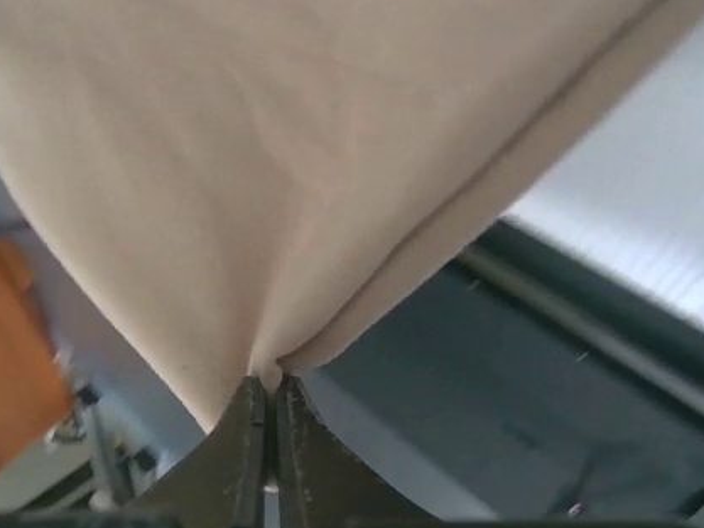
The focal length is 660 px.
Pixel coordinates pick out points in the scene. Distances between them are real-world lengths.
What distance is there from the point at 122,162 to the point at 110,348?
0.482 meters

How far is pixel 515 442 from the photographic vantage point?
326 mm

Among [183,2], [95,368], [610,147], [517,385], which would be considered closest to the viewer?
[183,2]

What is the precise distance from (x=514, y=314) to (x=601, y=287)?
1.61 inches

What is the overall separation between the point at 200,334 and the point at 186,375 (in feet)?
0.035

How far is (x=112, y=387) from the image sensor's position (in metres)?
0.674

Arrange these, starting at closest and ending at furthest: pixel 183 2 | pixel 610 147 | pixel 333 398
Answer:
pixel 183 2
pixel 610 147
pixel 333 398

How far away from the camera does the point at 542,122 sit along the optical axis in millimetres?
166

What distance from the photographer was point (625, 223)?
249mm

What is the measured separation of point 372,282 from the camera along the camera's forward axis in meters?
0.154

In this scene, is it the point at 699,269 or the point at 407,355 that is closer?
the point at 699,269

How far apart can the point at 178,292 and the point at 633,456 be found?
0.710 ft

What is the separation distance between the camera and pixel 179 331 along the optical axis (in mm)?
161

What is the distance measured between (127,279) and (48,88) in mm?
72

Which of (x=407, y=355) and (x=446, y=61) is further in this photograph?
(x=407, y=355)

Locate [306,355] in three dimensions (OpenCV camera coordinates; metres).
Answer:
(-0.010, 0.020, 0.144)

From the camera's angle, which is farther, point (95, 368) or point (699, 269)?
point (95, 368)

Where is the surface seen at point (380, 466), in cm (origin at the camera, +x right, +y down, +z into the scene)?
(1.8, 12.7, 41.2)

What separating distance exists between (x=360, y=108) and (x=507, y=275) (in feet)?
0.445

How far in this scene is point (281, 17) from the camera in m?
0.189

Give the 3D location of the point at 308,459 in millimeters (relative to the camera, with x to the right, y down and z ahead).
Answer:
(-6, 28, 92)

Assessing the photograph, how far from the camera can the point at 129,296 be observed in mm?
170

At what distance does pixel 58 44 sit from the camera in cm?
20.0
